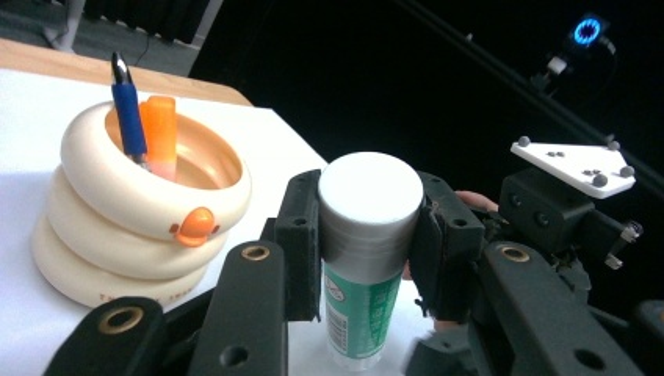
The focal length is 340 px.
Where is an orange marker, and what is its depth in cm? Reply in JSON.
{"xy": [160, 133], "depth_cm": 19.8}
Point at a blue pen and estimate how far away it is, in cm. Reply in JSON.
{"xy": [127, 110], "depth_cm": 18.3}
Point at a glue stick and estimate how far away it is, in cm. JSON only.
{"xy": [360, 259], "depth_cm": 9.5}
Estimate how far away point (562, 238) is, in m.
0.18
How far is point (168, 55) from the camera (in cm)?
216.7
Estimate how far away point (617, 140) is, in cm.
91.8
